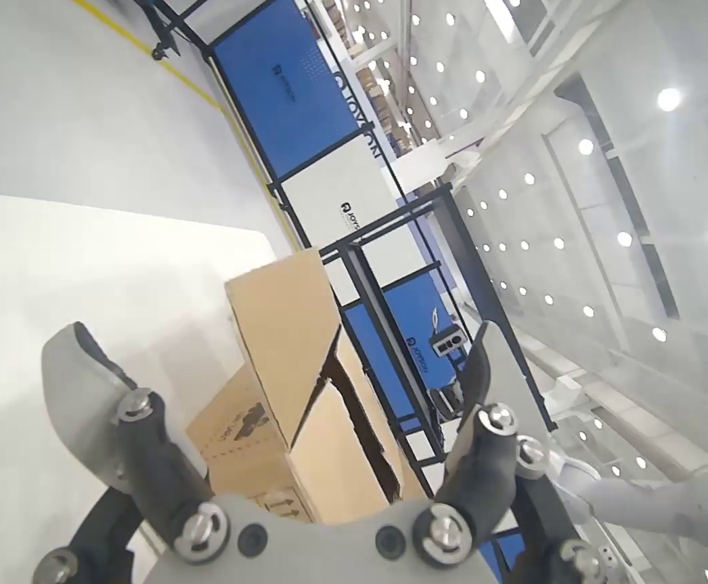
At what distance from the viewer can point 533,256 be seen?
587.1 cm

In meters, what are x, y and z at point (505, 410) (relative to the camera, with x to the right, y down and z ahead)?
(0.037, 0.029, 0.080)

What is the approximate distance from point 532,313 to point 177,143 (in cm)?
640.9

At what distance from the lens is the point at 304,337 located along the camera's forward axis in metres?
0.302

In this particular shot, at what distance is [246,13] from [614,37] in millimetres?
4045

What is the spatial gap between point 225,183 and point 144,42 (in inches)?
41.41

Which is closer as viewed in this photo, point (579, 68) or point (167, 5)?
point (167, 5)

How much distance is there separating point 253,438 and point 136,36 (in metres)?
2.857

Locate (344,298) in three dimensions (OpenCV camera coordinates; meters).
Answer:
(-0.096, 0.071, 3.360)

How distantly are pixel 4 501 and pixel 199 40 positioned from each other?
3989 millimetres

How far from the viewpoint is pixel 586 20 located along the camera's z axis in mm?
3429

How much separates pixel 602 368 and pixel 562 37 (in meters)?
4.681

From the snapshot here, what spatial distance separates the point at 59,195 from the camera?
100.3cm

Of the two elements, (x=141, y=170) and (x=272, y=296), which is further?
(x=141, y=170)

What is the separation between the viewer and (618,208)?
4.348m

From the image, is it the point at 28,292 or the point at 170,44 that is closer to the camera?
the point at 28,292

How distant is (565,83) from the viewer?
4459 mm

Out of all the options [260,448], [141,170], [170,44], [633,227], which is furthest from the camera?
[633,227]

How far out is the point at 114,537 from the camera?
66 millimetres

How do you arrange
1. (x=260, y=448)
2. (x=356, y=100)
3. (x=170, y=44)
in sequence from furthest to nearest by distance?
(x=356, y=100)
(x=170, y=44)
(x=260, y=448)

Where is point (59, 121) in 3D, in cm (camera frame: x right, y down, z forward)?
(-113.3, -66.8, 112.5)

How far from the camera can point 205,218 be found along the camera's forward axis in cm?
187.4

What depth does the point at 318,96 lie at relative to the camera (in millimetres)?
3050
